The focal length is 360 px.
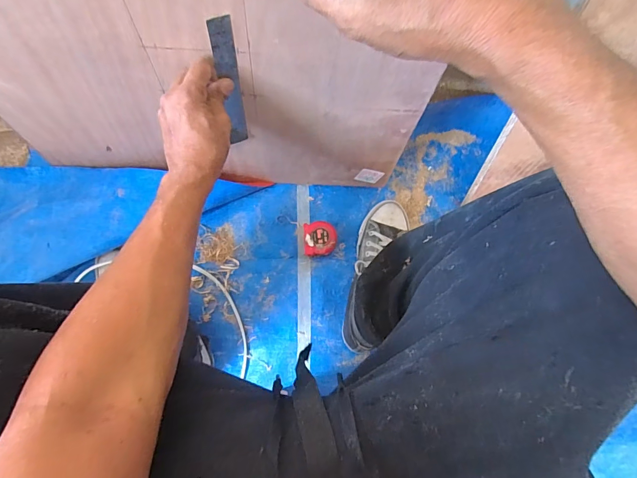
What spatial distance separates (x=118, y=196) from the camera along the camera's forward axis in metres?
0.594

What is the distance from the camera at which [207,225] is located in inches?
26.21

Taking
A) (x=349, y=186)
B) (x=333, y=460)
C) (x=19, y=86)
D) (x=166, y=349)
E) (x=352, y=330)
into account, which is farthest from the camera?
(x=349, y=186)

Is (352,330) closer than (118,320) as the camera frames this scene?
No

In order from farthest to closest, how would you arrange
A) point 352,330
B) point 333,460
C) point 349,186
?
point 349,186
point 352,330
point 333,460

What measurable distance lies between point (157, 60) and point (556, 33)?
1.339 ft

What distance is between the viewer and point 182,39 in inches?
15.68

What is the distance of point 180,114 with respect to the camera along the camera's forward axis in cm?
39.5

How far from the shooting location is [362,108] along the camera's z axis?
0.506 metres

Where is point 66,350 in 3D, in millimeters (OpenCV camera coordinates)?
(-166, 73, 240)

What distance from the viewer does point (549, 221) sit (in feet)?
0.897

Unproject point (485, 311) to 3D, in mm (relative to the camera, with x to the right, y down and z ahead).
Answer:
(131, 57, 286)

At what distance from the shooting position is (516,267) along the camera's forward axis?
28.2 cm

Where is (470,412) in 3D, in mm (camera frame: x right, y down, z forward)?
(112, 127, 268)

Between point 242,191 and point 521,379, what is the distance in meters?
0.522

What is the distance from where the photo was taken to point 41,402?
218 millimetres

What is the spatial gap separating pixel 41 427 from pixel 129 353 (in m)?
0.064

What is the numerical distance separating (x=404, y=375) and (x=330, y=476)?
3.49 inches

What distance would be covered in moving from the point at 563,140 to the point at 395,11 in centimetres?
11.5

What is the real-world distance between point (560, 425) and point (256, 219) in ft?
1.739

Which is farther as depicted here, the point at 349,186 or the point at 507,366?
the point at 349,186

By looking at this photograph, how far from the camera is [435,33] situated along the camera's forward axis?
19.7 centimetres

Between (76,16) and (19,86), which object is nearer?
(76,16)
